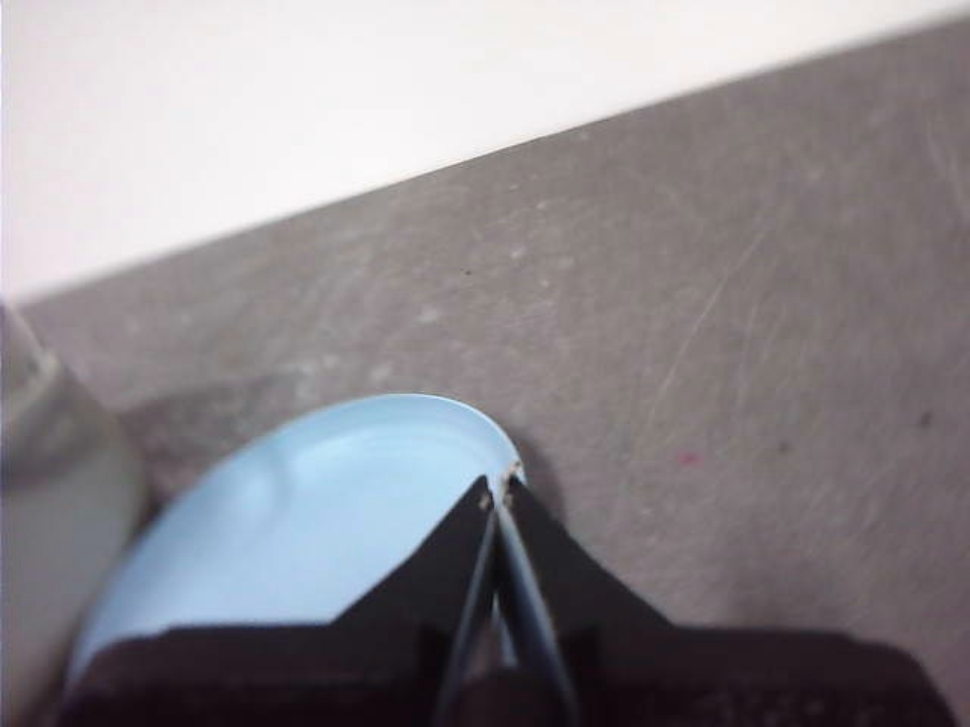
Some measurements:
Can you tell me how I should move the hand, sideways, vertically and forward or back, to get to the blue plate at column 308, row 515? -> left by 3.7 inches / down by 4.8 inches / forward by 6.9 inches
